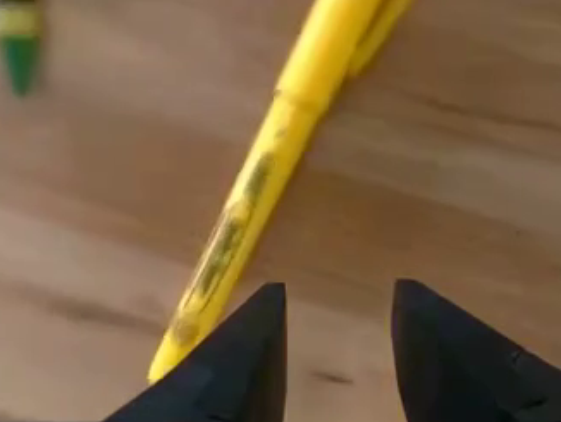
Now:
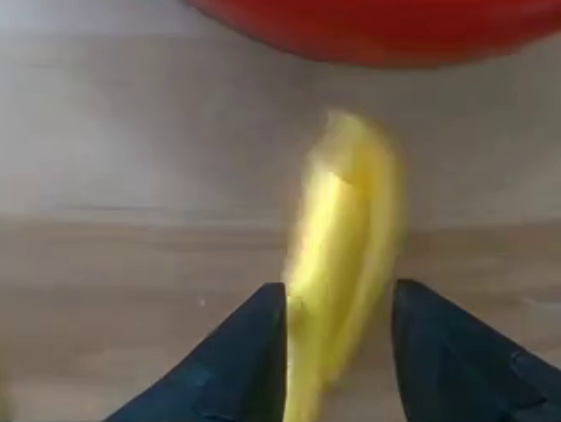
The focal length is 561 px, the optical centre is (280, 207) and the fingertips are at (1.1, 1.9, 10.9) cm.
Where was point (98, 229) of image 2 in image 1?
out of view
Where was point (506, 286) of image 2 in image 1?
[557, 59]
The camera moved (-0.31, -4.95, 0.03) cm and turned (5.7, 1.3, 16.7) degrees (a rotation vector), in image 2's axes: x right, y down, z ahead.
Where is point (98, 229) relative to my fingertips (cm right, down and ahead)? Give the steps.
In image 1: out of view, so can't triangulate
Estimated depth ≈ 11.3 cm
Right of the camera = (x - centre x) × depth / focal length = (98 - 280) × 11.3 / 561 = -3.7 cm
Down from the camera = (y - centre y) × depth / focal length = (229 - 207) × 11.3 / 561 = 0.4 cm
From the fingertips = (right, down, depth) - fingertips = (-3.7, 0.4, 11.3) - (1.1, 1.9, 10.9) = (-4.8, -1.5, 0.4) cm
Between the fingers? maybe
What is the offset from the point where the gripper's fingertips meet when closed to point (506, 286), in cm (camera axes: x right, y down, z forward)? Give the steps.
In image 1: (557, 59)
Lens distortion: small
Without the rotation = (557, 59) rotated by (-5.7, -1.3, -16.7) degrees = (490, 50)
Disparity in y = 50 - 286 = -236 px
Pixels from centre = 50 - 207 = -157 px
Depth = (focal length × move down - pixels from centre × move ahead) / disparity = (561 × (-4.95) - (-157) × 0.03) / (-236) = (-2776.95 - (-4.71)) / (-236) = -2772.24 / (-236) = 11.7 cm
Right of the camera = (x - centre x) × depth / focal length = (506 - 280) × 11.7 / 561 = 4.7 cm
Down from the camera = (y - centre y) × depth / focal length = (286 - 207) × 11.7 / 561 = 1.6 cm
From the fingertips = (right, down, depth) - fingertips = (4.7, 1.6, 11.7) - (1.1, 1.9, 10.9) = (3.6, -0.3, 0.8) cm
Between the fingers? maybe
